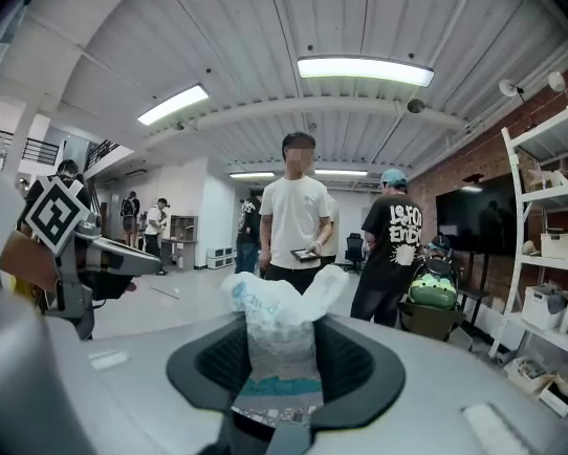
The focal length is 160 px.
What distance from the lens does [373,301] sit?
963mm

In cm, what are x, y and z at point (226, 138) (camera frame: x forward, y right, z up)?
(298.2, -119.3, 185.6)

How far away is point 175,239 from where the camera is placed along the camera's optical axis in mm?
3422

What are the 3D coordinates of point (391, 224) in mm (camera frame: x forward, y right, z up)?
(929, 714, 23)

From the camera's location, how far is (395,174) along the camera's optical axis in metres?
1.025

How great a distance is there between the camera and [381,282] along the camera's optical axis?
0.941 metres

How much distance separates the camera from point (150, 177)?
423.9 cm

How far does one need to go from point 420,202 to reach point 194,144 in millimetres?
5141

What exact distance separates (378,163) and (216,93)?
3706mm

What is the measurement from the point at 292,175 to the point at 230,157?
355.4cm

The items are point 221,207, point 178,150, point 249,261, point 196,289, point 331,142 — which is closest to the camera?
point 249,261

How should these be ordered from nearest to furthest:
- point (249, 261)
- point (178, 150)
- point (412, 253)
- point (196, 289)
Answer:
point (412, 253) → point (249, 261) → point (196, 289) → point (178, 150)

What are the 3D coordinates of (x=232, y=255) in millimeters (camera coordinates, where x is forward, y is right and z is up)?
(4531, -1547, -820)

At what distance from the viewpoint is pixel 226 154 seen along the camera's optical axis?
3.686 meters

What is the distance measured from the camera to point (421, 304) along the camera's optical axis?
2.485ft

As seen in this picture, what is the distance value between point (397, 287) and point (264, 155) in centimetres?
381.5

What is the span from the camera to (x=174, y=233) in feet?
12.216

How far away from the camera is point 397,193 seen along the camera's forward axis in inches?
39.99

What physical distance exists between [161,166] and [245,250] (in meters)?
4.499

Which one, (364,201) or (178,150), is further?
(364,201)

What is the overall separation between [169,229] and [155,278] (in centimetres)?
164.8

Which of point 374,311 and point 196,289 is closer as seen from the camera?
point 374,311
